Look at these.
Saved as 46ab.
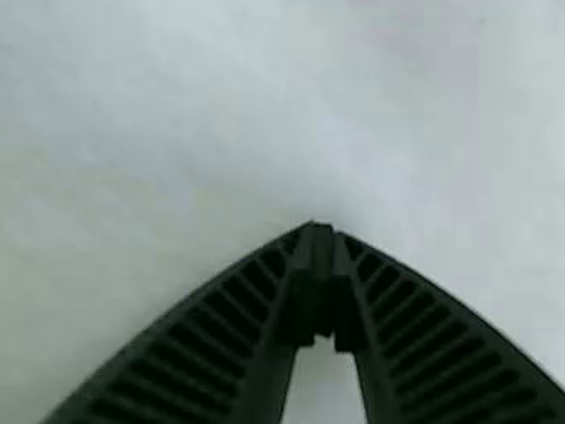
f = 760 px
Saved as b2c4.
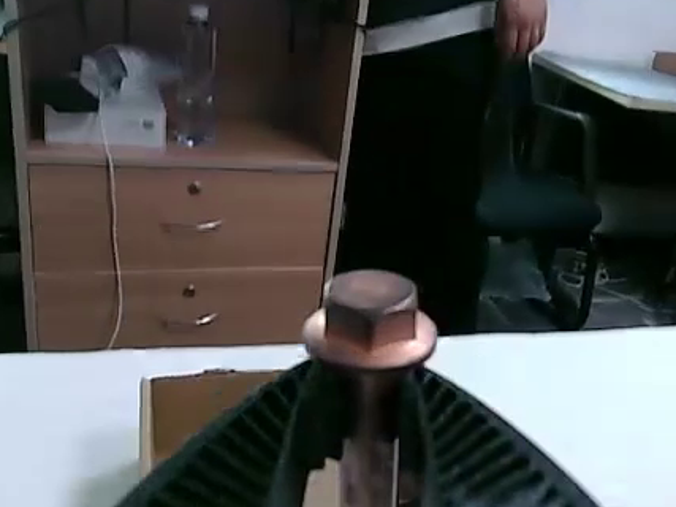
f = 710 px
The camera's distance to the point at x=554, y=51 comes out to 2.282 metres.
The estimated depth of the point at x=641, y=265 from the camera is 2.419 metres.
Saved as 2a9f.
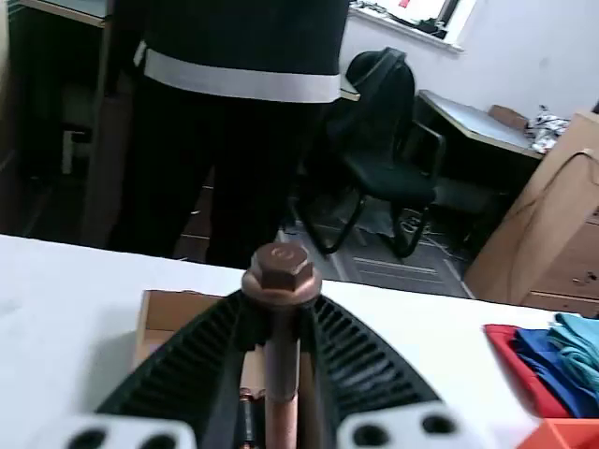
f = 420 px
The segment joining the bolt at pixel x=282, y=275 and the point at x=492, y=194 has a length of 2.482 metres.
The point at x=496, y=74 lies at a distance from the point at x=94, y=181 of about 2.068 metres.
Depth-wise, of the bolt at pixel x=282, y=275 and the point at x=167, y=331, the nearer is the bolt at pixel x=282, y=275.
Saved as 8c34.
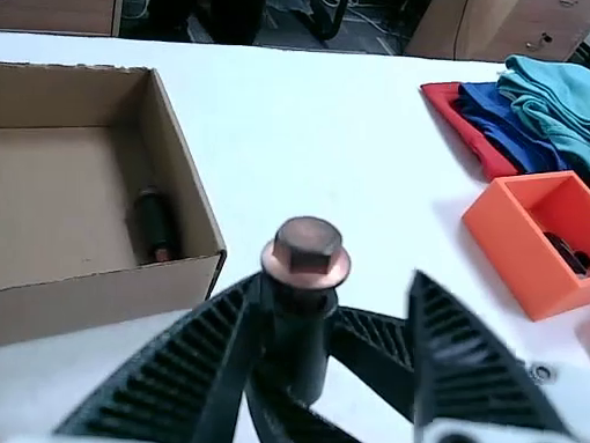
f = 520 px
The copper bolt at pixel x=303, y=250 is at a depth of 0.113 metres.
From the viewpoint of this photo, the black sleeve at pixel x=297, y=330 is 0.125 metres away.
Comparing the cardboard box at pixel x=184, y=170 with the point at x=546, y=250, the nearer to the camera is the cardboard box at pixel x=184, y=170.
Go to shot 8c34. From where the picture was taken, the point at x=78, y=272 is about 0.287 metres away.
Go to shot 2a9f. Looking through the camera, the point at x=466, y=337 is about 0.554 metres away.
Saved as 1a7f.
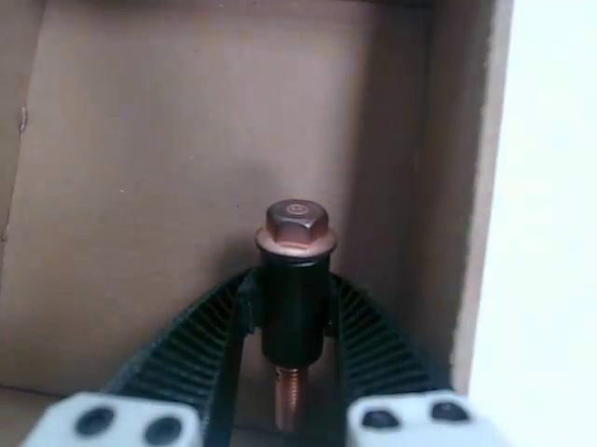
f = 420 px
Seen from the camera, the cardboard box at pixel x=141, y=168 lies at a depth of 0.154 metres.
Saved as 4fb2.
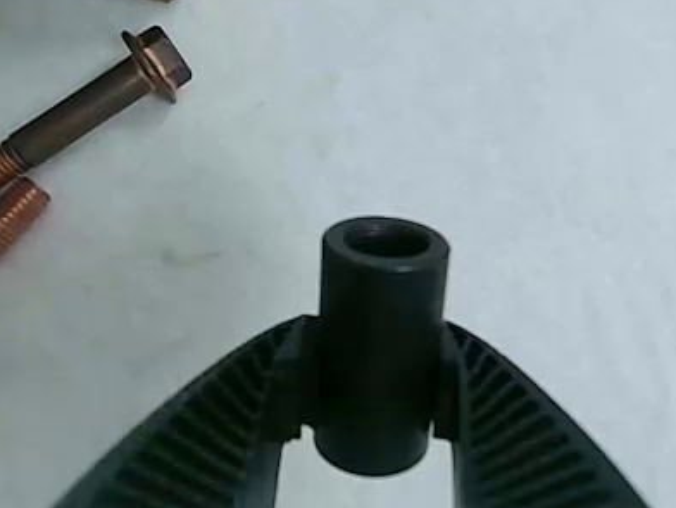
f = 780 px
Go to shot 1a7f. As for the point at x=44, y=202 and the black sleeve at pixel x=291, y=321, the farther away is the point at x=44, y=202.
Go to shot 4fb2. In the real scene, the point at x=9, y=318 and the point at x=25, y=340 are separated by 0.007 metres, point to point.
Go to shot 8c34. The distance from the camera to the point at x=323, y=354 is 0.139 metres.
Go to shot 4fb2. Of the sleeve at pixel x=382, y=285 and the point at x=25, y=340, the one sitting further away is the point at x=25, y=340.
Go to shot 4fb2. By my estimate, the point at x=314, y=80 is 0.208 metres from the camera.
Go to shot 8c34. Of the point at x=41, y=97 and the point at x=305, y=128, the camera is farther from the point at x=305, y=128.
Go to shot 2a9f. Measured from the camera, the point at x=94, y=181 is 1.039 metres away.
